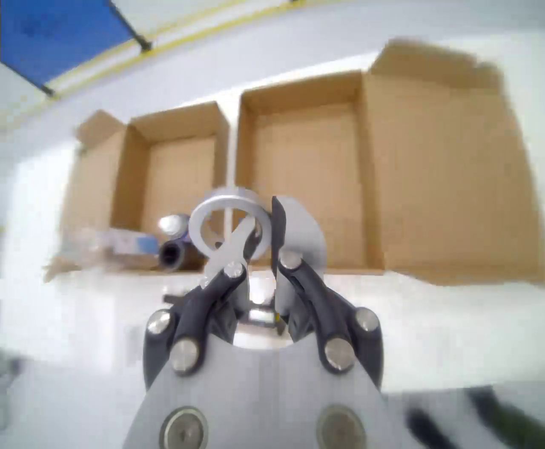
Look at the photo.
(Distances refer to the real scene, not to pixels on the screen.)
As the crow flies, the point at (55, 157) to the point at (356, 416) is 87.6 centimetres.
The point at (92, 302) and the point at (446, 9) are 242.5 centimetres apart.
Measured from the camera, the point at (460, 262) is 25.9 centimetres away.
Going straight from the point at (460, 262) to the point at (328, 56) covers 162.5 centimetres.
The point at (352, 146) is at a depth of 36.9 centimetres.
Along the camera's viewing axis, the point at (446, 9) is 122.9 centimetres out.
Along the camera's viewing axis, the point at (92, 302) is 43.7 centimetres out.
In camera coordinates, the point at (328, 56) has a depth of 137.8 centimetres.
